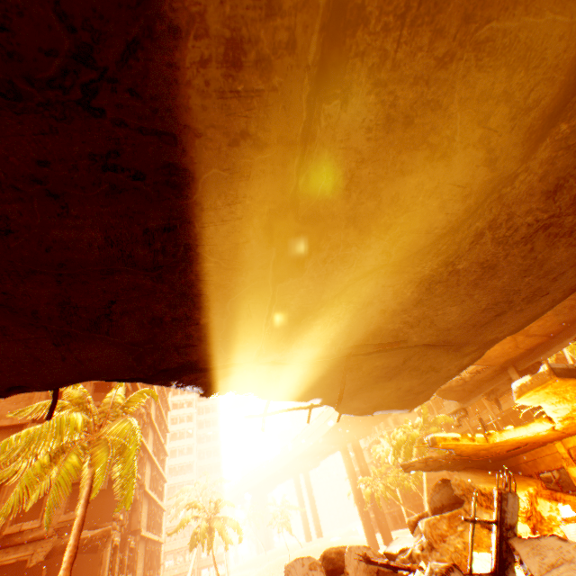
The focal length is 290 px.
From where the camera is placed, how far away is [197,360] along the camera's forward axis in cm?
190

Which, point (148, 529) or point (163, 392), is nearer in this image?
point (148, 529)

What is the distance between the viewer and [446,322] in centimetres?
213

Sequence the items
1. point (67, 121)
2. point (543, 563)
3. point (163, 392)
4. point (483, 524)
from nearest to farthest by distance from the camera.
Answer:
1. point (67, 121)
2. point (543, 563)
3. point (483, 524)
4. point (163, 392)

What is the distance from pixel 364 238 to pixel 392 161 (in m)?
0.36

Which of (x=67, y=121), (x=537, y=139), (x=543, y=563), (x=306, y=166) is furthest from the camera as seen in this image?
(x=543, y=563)

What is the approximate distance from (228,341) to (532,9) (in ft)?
5.91

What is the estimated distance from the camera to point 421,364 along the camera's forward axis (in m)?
2.88

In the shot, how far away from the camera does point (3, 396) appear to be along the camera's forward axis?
64.9 inches

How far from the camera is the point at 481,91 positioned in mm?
946

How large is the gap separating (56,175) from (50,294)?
1.99 ft

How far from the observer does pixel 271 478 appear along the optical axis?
79.2 m

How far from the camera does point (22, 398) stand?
1955 centimetres

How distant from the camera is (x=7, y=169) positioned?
0.85 metres

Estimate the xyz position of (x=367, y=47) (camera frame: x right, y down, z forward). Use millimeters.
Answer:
(226, -683, 817)

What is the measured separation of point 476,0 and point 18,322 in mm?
2005

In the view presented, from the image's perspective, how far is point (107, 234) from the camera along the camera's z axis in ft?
3.46

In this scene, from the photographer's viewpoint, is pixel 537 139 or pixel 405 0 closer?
pixel 405 0

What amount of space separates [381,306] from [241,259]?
3.32 ft

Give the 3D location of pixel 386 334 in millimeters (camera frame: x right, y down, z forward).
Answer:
(756, 356, 2209)

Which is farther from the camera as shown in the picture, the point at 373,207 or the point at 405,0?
the point at 373,207

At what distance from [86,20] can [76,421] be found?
14.8 meters

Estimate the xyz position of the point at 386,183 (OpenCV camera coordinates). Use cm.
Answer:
(40, -42, 117)
